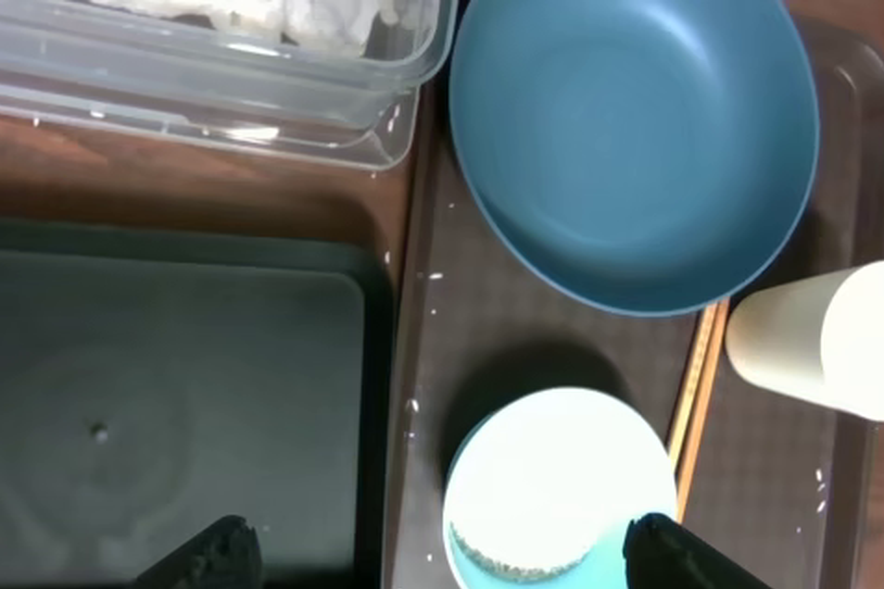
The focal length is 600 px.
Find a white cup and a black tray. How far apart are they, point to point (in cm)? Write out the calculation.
White cup: at (838, 336), depth ~ 27.4 cm
Black tray: at (113, 386), depth ~ 28.5 cm
Gap in the image plane ~ 33.9 cm
Depth gap = 28.5 - 27.4 = 1.1 cm
Total distance = sqrt(gap in the image plane**2 + depth gap**2) = sqrt(33.9**2 + 1.1**2) = 33.9 cm
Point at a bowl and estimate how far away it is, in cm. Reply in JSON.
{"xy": [568, 443], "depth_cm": 32.4}
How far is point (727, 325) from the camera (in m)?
0.359
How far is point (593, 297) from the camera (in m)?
0.301
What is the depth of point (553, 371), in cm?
33.5
